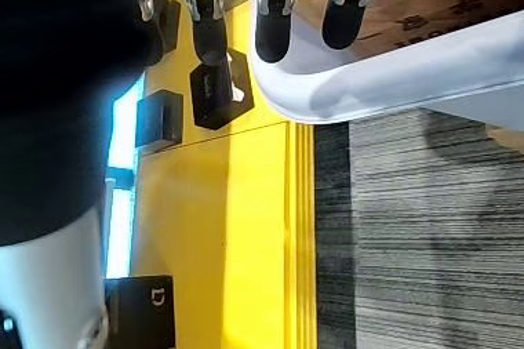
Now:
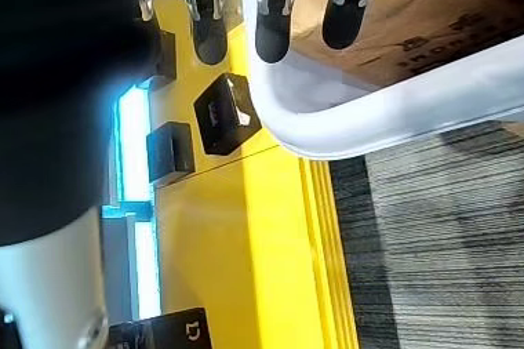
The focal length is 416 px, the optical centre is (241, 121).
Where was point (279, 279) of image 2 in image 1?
[248, 254]
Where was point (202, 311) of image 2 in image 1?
[169, 278]
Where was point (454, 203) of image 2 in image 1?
[428, 205]
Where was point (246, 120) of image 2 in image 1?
[239, 96]
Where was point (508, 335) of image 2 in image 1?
[459, 337]
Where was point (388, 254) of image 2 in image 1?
[358, 247]
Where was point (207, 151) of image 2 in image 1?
[197, 122]
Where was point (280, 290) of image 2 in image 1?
[248, 265]
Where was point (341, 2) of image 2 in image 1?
on the gripper
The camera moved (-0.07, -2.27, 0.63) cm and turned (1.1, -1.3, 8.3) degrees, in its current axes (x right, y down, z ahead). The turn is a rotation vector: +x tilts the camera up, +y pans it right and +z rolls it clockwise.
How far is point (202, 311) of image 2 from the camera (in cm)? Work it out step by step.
In image 1: (169, 278)
Lens distortion: small
Without the rotation = (169, 278) rotated by (-1.1, 1.3, -8.3) degrees = (202, 295)
Parallax in y = 295 - 311 = -16 px
Pixels from centre = 295 - 121 = 174 px
Depth = (focal length * move down - pixels from centre * move ahead) / parallax = (416 * (-2.27) - 174 * 0.63) / (-16) = (-944.32 - 109.62) / (-16) = -1053.94 / (-16) = 65.9 cm
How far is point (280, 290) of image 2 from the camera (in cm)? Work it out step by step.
In image 1: (248, 265)
Lens distortion: small
Without the rotation = (248, 265) rotated by (-1.1, 1.3, -8.3) degrees = (279, 271)
Parallax in y = 271 - 290 = -19 px
Pixels from centre = 271 - 121 = 150 px
Depth = (focal length * move down - pixels from centre * move ahead) / parallax = (416 * (-2.27) - 150 * 0.63) / (-19) = (-944.32 - 94.5) / (-19) = -1038.82 / (-19) = 54.7 cm
